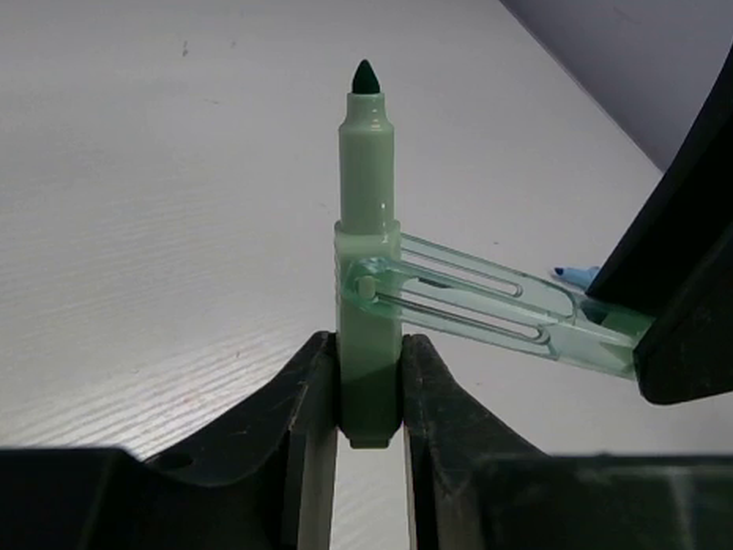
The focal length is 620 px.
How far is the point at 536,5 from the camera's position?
79.2 cm

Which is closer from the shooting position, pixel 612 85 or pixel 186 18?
pixel 186 18

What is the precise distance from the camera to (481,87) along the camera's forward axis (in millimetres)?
603

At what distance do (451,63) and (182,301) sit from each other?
1.311 ft

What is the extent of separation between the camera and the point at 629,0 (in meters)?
0.70

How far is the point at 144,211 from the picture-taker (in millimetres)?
353

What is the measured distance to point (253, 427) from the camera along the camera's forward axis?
8.9cm

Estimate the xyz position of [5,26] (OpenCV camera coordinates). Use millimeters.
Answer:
(-226, -156, 395)

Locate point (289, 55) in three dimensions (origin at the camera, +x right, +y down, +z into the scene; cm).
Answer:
(-6.2, -17.6, 49.9)

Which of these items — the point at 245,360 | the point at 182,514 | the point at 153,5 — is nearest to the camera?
the point at 182,514

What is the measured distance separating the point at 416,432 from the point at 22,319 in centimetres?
26.1

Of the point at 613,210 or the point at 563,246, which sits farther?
the point at 613,210

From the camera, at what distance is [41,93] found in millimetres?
373

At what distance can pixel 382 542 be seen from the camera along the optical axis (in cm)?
29.4

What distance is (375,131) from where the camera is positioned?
0.11 m

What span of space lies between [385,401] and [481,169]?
1.379 ft

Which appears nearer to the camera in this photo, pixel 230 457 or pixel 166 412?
pixel 230 457

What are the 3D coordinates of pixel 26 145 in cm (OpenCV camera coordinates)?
(-18.7, -7.1, 34.6)

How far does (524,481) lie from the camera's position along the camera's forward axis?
0.03 metres

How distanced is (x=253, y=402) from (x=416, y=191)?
378 millimetres

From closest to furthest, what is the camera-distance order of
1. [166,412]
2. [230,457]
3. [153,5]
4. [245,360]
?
[230,457] → [166,412] → [245,360] → [153,5]

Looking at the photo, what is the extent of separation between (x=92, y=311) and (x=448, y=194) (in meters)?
0.27

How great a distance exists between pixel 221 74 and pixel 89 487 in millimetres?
454
